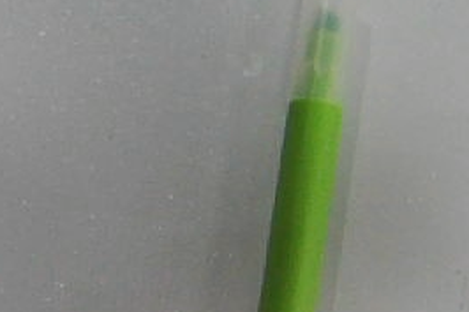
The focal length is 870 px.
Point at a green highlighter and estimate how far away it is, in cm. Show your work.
Pixel: (311, 147)
Edge pixels: (273, 215), (329, 223)
Span in pixels = sqrt((329 - 273)^2 + (223 - 215)^2) = 57 px
Physical span: about 1.6 cm
Depth = focal length * physical span / span in pixels = 870 * 1.6 / 57 = 24.4 cm
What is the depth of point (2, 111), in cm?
25.1
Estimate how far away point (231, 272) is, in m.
0.247
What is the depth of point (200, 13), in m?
0.251
